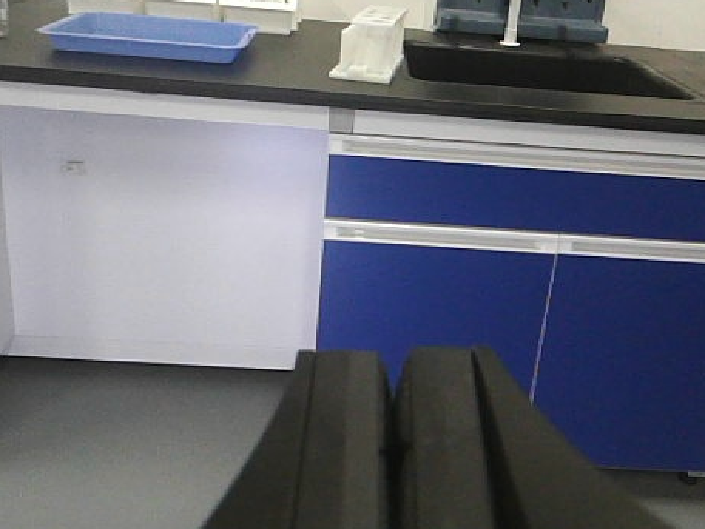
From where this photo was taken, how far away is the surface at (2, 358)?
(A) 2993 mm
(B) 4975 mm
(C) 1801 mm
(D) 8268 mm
C
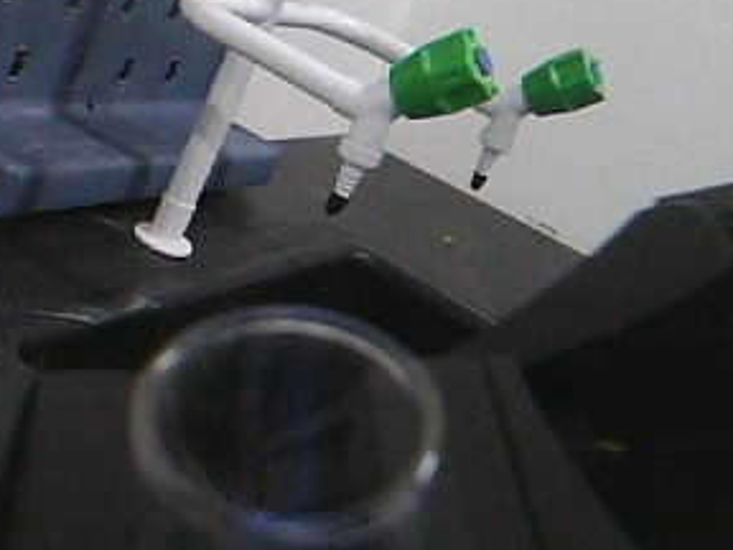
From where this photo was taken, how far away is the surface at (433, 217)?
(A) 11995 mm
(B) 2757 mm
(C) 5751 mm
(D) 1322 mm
D
